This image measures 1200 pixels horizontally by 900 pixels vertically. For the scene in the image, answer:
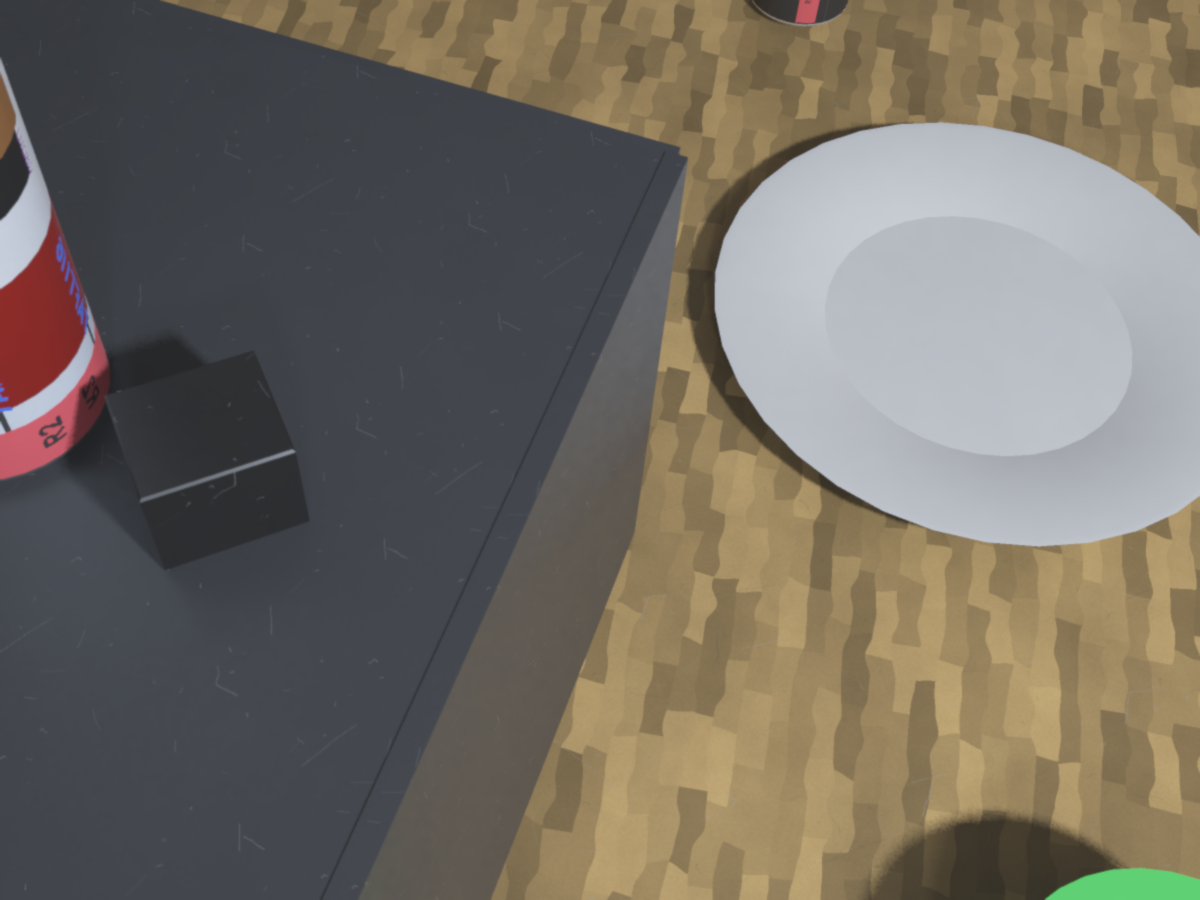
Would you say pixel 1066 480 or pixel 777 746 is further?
pixel 1066 480

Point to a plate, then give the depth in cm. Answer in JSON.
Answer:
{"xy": [972, 332], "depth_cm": 64.7}

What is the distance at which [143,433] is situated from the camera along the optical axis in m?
0.317

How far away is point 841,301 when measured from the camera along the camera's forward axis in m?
0.653

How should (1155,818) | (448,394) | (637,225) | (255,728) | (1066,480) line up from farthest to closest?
(1066,480) > (1155,818) > (637,225) > (448,394) > (255,728)

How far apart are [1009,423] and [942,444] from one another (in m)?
0.033

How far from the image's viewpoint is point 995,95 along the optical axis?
742 mm

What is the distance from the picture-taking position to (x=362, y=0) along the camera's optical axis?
2.484ft

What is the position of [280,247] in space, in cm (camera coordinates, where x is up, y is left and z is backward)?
(5.4, 8.5, -38.9)

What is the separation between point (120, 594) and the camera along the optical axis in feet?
1.076

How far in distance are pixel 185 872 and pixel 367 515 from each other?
0.295 ft

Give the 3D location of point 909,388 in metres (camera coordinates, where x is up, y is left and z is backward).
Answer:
(0.026, -0.132, -0.627)

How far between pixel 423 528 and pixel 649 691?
223mm

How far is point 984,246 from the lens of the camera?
0.677 meters

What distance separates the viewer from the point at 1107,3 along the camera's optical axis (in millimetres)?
789

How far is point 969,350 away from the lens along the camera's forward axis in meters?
0.641

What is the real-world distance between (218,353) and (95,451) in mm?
39

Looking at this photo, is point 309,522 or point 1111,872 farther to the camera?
point 1111,872
